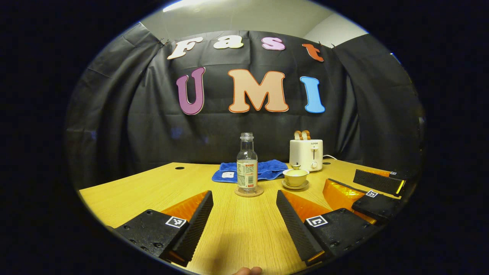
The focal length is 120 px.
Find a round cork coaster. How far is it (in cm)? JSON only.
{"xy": [258, 189], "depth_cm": 35.3}
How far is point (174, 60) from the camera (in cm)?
62.2
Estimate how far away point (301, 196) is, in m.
0.278
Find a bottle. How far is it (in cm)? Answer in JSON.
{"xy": [246, 159], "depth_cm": 32.3}
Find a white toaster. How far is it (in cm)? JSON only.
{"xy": [306, 149], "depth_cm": 47.0}
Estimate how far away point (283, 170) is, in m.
0.467
